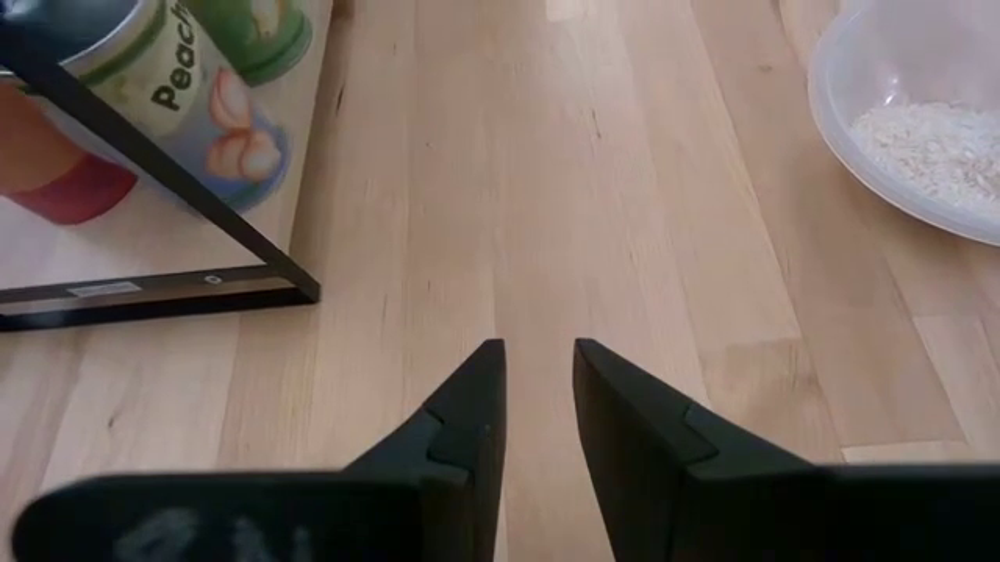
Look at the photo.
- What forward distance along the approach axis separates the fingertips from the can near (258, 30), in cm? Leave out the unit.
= 20.5
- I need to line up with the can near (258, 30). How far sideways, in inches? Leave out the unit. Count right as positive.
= -5.5
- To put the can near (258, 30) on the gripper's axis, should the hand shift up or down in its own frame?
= up
